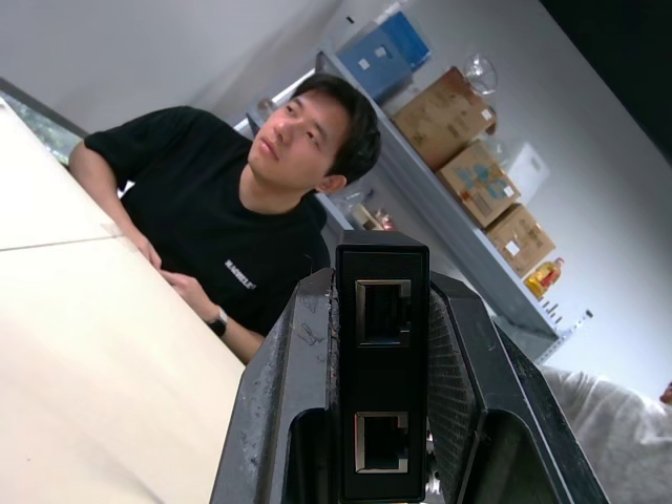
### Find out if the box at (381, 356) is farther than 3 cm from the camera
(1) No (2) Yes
2

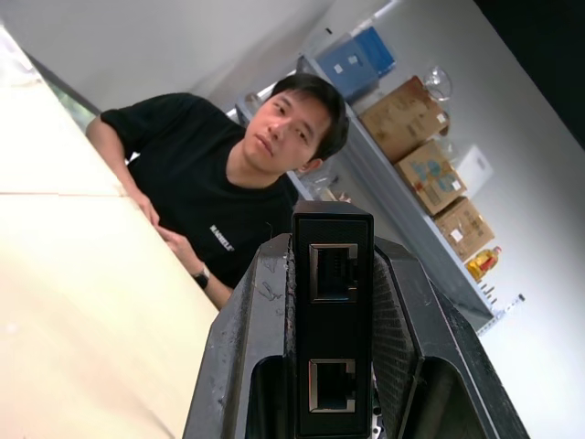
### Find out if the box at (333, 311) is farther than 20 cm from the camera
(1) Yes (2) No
2

